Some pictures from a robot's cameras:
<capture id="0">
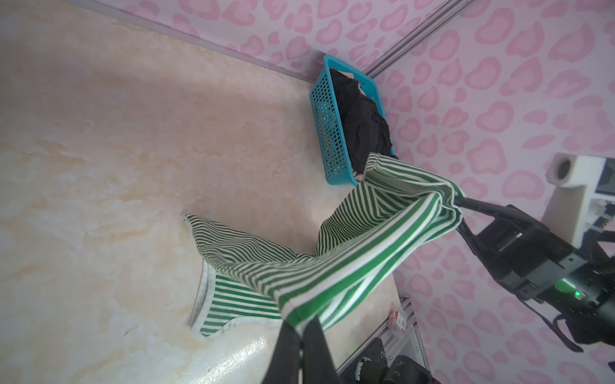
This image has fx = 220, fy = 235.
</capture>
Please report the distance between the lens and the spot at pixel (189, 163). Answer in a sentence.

Its depth is about 0.386 meters.

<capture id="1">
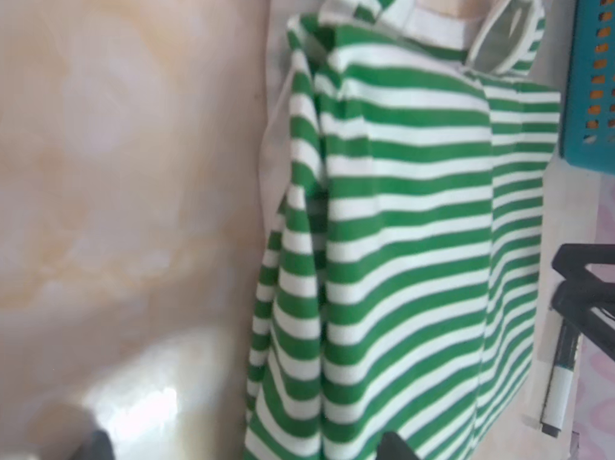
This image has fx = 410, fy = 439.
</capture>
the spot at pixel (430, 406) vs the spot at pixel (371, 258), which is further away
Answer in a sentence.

My answer is the spot at pixel (430, 406).

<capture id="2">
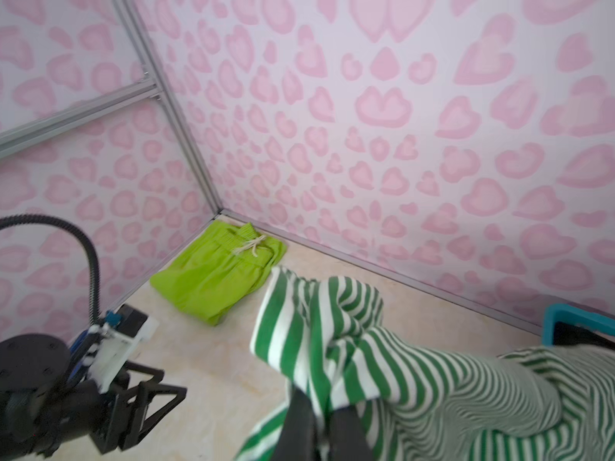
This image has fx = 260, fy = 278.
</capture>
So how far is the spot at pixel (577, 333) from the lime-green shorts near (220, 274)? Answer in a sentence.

They're about 0.693 meters apart.

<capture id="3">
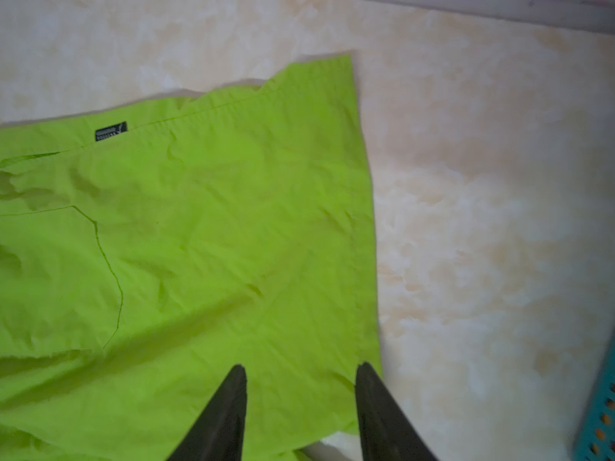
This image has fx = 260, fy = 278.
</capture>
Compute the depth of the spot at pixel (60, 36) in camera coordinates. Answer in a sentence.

That's 0.250 meters.

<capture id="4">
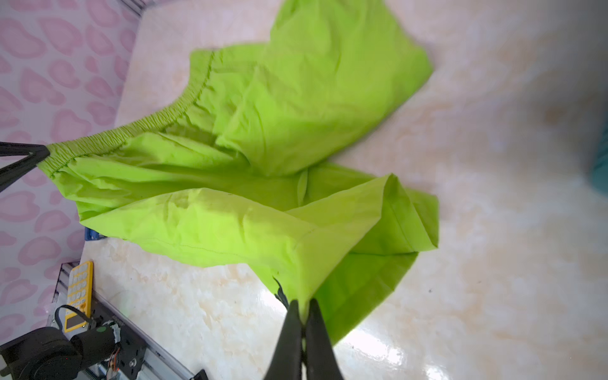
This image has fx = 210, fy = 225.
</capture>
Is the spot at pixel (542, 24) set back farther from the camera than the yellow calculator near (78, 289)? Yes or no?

no

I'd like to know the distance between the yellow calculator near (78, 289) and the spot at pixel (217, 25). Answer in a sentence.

They're about 0.672 meters apart.

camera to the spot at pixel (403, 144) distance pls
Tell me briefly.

About 0.275 meters from the camera.

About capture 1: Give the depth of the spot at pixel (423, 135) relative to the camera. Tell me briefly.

0.121 meters, roughly.

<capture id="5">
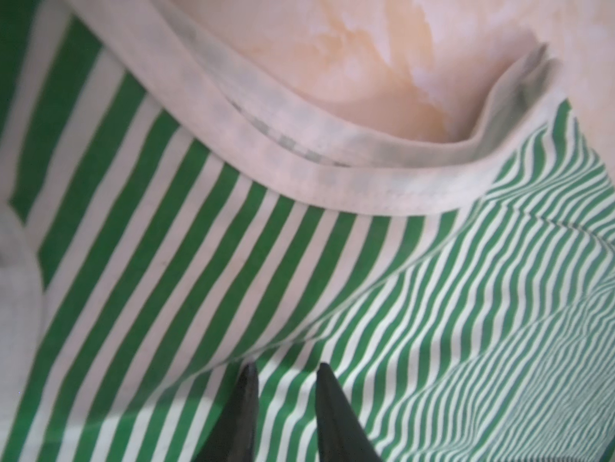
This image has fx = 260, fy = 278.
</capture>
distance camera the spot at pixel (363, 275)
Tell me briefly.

Somewhere near 0.099 meters.

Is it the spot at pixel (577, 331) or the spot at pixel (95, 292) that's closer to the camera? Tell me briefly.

Closer: the spot at pixel (95, 292)

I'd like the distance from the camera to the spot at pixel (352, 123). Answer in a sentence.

I'd say 0.083 meters.

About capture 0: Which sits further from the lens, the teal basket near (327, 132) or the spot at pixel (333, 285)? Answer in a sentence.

The teal basket near (327, 132), it's more distant.

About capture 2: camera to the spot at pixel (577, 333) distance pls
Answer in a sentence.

The camera is 0.388 meters from the spot at pixel (577, 333).

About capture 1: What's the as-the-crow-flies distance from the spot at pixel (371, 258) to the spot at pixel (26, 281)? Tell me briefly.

approx 0.078 meters

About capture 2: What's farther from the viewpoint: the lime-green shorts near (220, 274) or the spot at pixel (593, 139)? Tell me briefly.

Looks like the lime-green shorts near (220, 274).

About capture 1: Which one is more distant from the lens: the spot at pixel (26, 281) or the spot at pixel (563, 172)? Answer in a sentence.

The more distant is the spot at pixel (563, 172).

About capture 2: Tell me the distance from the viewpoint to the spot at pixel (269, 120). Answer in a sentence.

Its depth is about 0.573 meters.

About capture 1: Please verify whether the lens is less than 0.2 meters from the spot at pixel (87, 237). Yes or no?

yes

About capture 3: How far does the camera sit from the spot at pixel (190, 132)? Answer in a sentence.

Its depth is about 0.225 meters.

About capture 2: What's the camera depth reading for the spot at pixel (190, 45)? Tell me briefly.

0.576 meters, roughly.

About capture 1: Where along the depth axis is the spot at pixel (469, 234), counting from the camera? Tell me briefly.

Around 0.149 meters.

